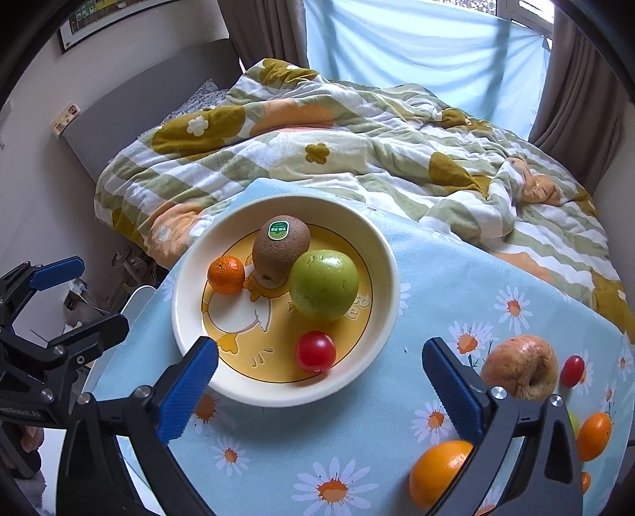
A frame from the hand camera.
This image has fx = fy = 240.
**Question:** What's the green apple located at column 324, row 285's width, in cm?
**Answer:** approximately 5.2cm

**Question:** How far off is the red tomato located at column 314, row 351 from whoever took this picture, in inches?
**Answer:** approximately 6.5in

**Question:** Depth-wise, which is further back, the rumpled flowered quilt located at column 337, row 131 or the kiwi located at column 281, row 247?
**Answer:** the rumpled flowered quilt

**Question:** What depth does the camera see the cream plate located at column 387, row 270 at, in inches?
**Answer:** approximately 7.6in

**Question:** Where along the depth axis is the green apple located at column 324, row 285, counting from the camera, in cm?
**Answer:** approximately 16.7cm

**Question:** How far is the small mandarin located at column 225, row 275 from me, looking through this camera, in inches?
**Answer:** approximately 8.0in

